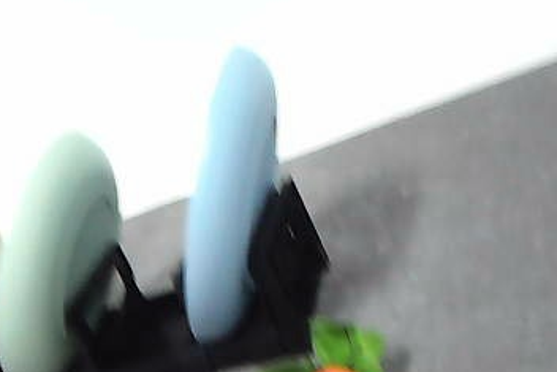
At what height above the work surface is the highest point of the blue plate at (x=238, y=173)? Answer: 17.5 cm
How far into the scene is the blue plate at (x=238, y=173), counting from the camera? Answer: 41.6 cm
